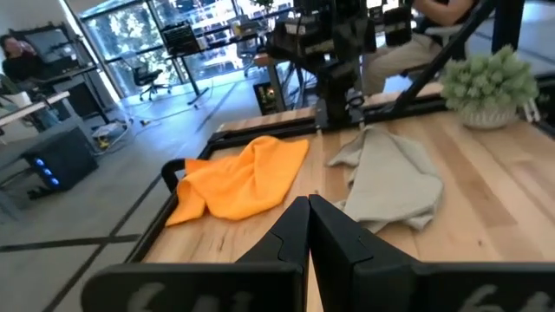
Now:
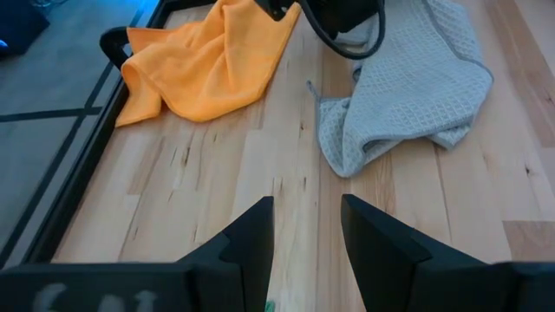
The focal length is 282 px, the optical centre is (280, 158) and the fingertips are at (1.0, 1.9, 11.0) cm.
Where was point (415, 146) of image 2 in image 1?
[397, 229]
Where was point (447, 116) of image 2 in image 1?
[415, 206]
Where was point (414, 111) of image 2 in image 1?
[392, 204]
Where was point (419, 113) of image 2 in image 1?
[395, 205]
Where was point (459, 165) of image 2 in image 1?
[429, 241]
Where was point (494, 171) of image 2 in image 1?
[456, 244]
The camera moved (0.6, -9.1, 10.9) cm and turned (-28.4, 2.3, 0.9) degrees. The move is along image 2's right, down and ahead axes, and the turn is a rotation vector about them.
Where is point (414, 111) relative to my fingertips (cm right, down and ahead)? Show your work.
In image 1: (392, 204)
Lens distortion: small
With the camera's turn undone = (392, 204) rotated by (28.4, -2.3, -0.9) degrees = (383, 59)
Disparity in y = 59 − 111 = -52 px
Pixels from centre = 59 − 158 = -99 px
Depth = (focal length × move down − pixels from centre × move ahead) / disparity = (282 × (-9.1) − (-99) × 10.9) / (-52) = (-2566.2 − (-1079.1)) / (-52) = -1487.1 / (-52) = 28.6 cm
Right of the camera ≈ 13.8 cm
Down from the camera ≈ -4.9 cm
From the fingertips = (right, down, depth) − fingertips = (13.8, -4.9, 28.6) − (1.0, 1.9, 11.0) = (12.8, -6.8, 17.6) cm
Between the fingers? no
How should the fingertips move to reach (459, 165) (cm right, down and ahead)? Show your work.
In image 1: (429, 241)
Lens distortion: small
With the camera's turn undone = (429, 241) rotated by (28.4, -2.3, -0.9) degrees = (412, 96)
Disparity in y = 96 − 165 = -69 px
Pixels from centre = 96 − 158 = -62 px
Depth = (focal length × move down − pixels from centre × move ahead) / disparity = (282 × (-9.1) − (-62) × 10.9) / (-69) = (-2566.2 − (-675.8)) / (-69) = -1890.4 / (-69) = 27.4 cm
Right of the camera ≈ 17.6 cm
Down from the camera ≈ 0.6 cm
From the fingertips = (right, down, depth) − fingertips = (17.6, 0.6, 27.4) − (1.0, 1.9, 11.0) = (16.6, -1.3, 16.4) cm
Between the fingers? no
